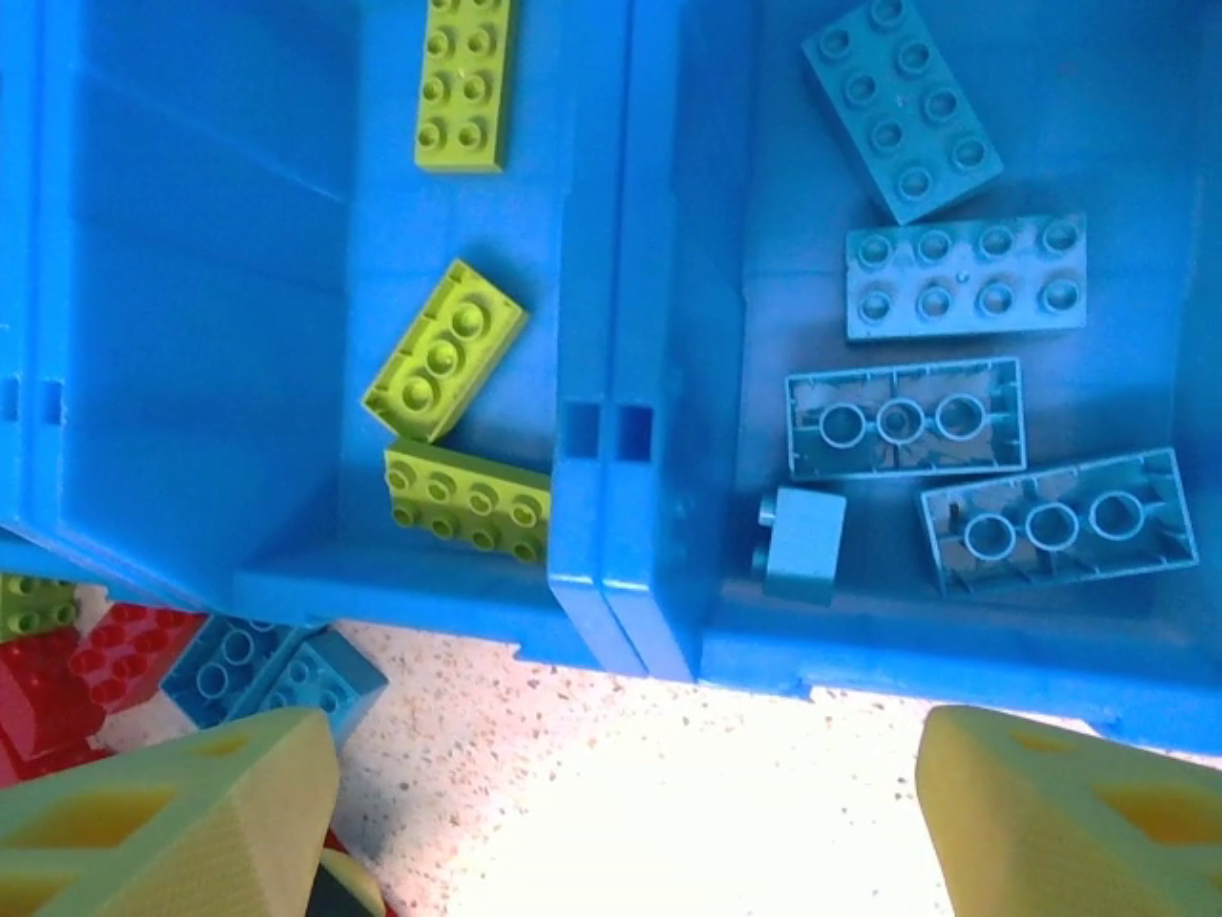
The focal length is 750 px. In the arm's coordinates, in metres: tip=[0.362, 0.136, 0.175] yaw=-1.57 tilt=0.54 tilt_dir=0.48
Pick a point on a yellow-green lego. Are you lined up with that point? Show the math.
Yellow-green lego: at (468, 323)
Going straight down, the gripper lands at: (742, 589)
Error right in the picture ≈ -0.098 m
Error up in the picture ≈ 0.088 m
Picture right, in the arm's axes = (cos(yaw), sin(yaw)) = (cos(-1.57), sin(-1.57)) = (0.001, -1.000)
Picture up, in the arm's axes = (-sin(yaw), cos(yaw)) = (1.000, 0.001)
Move = error right · picture right + error up · picture up = -0.098 · (0.001, -1.000) + 0.088 · (1.000, 0.001) = (0.088, 0.098) m
Target = tip + move = (0.362, 0.136) + (0.088, 0.098) = (0.450, 0.234) m
Length of the move = √(0.088² + 0.098²) = 0.132 m
Lined up (within 0.02 m)? 0.132 ≥ 0.02, so no
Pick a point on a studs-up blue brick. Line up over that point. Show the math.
Studs-up blue brick: at (909, 123)
Going straight down, the gripper lands at: (742, 589)
Error right in the picture ≈ 0.050 m
Error up in the picture ≈ 0.136 m
Picture right, in the arm's axes = (cos(yaw), sin(yaw)) = (cos(-1.57), sin(-1.57)) = (0.001, -1.000)
Picture up, in the arm's axes = (-sin(yaw), cos(yaw)) = (1.000, 0.001)
Move = error right · picture right + error up · picture up = 0.050 · (0.001, -1.000) + 0.136 · (1.000, 0.001) = (0.136, -0.050) m
Target = tip + move = (0.362, 0.136) + (0.136, -0.050) = (0.498, 0.086) m
Length of the move = √(0.136² + (-0.050)²) = 0.145 m
Already lined up (within 0.02 m)? 0.145 ≥ 0.02, so no
